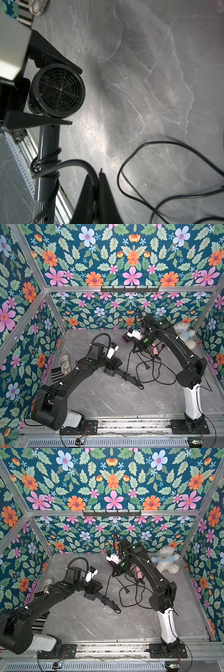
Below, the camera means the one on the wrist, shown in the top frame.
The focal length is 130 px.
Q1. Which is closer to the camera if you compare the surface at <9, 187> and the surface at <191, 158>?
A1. surface at <191, 158>

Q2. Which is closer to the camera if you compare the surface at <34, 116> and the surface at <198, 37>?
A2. surface at <34, 116>

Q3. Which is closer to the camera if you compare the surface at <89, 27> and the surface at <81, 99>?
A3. surface at <81, 99>

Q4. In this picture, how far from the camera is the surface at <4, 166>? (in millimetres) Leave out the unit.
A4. 452

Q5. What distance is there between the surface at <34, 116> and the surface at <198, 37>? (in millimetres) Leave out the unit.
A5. 318

